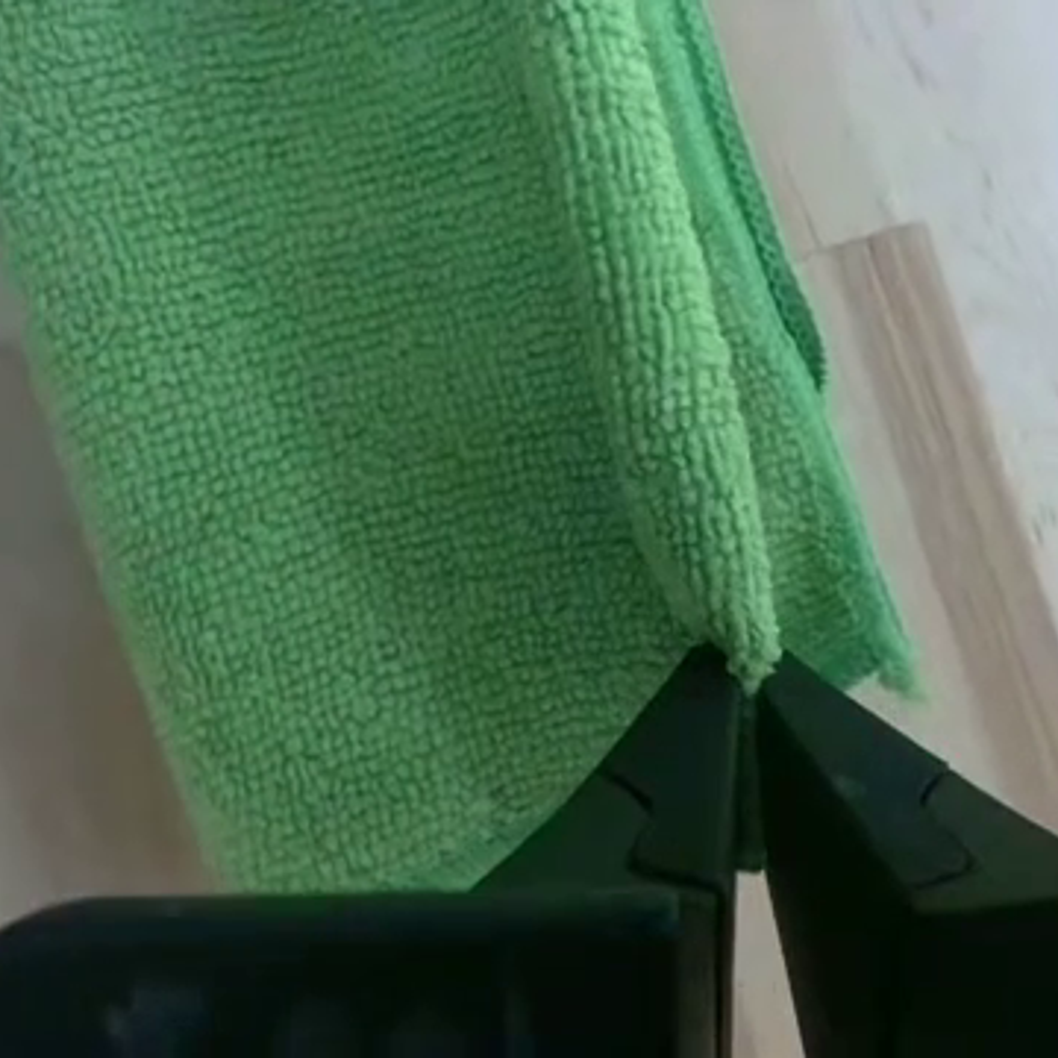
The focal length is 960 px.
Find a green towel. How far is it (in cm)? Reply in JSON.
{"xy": [427, 354], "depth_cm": 12.6}
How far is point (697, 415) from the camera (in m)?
0.11
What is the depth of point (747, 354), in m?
0.14
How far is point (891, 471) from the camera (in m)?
0.15
